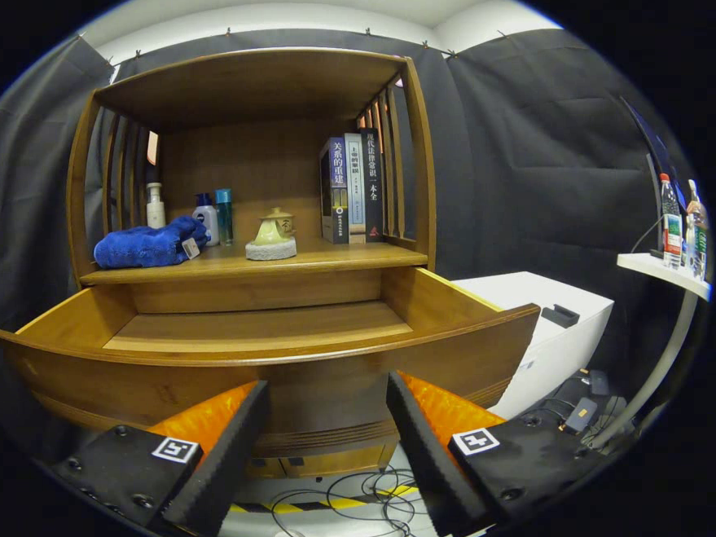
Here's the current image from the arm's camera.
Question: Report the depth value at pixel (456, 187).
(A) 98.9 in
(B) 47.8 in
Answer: (B) 47.8 in

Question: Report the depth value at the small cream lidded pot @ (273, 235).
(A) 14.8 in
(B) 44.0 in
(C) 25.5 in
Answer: (A) 14.8 in

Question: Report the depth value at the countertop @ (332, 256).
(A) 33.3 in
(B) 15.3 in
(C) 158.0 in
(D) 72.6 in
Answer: (B) 15.3 in

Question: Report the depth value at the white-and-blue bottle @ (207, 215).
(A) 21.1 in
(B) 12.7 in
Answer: (A) 21.1 in

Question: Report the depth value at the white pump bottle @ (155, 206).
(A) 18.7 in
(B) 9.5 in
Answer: (A) 18.7 in

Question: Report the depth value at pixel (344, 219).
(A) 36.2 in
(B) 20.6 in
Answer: (B) 20.6 in

